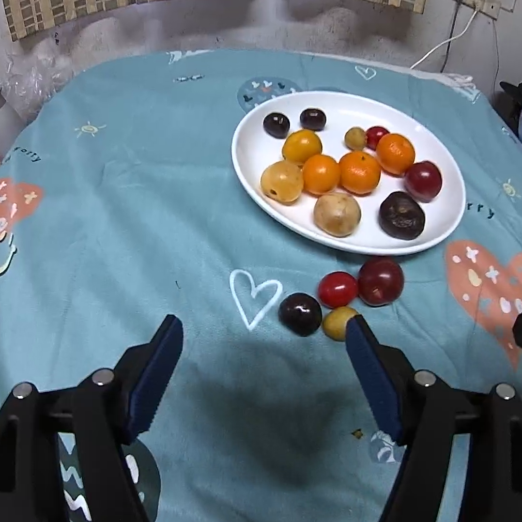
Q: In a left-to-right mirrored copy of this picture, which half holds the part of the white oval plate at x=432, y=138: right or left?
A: Left
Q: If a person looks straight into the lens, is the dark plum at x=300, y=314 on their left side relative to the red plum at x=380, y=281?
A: No
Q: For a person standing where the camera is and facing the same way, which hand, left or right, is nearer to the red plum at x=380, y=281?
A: Right
